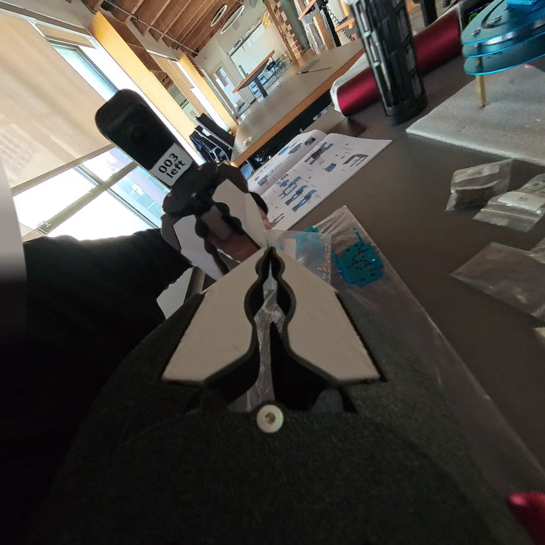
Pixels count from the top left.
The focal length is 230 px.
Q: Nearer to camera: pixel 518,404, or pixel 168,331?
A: pixel 168,331
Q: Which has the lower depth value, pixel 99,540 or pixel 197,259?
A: pixel 99,540
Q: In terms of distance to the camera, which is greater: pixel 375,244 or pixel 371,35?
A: pixel 371,35
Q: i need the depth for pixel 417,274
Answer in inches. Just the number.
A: 7.7
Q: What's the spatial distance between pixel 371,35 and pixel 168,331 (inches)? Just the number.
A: 17.0
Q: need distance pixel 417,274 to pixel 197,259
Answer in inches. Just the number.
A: 7.2
